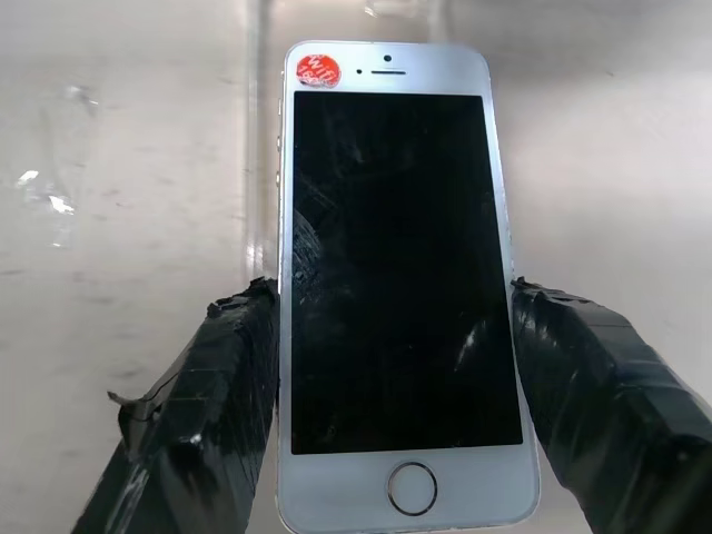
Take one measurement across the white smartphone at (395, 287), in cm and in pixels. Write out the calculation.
Real span ≈ 5.3 cm
Endpoints: (279, 287), (510, 287)
Apparent span = 510 - 279 = 231 px
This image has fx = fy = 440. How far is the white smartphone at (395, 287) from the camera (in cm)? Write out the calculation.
Depth = focal length * real span / apparent span = 440 * 5.3 / 231 = 10.1 cm
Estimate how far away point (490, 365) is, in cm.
9.6
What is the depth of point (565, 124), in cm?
12.8
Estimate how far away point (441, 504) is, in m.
0.088
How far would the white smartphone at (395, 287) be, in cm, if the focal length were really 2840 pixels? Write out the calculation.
Depth = focal length * real span / apparent span = 2840 * 5.3 / 231 = 65.2 cm
